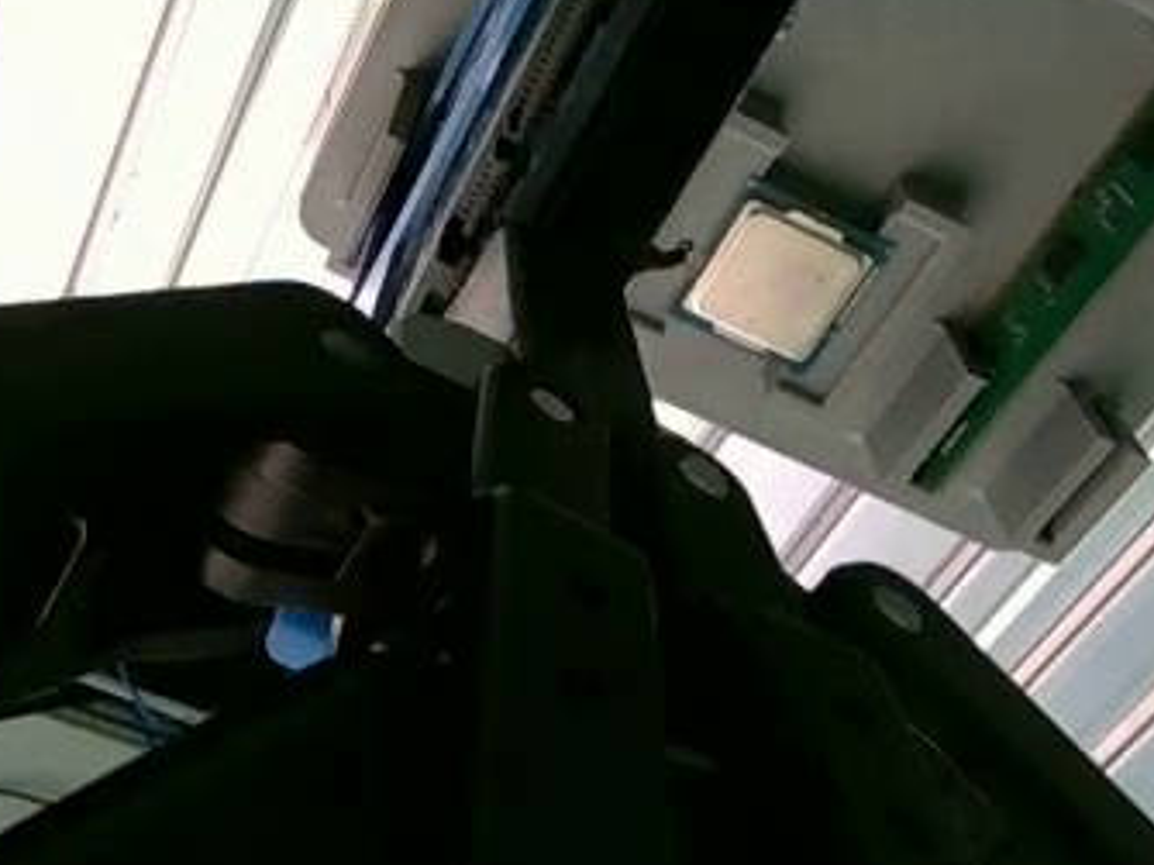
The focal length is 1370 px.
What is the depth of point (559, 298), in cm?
14.4
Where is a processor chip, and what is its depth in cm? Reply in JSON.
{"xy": [783, 273], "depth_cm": 29.8}
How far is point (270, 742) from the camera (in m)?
0.080
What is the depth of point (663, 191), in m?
0.152
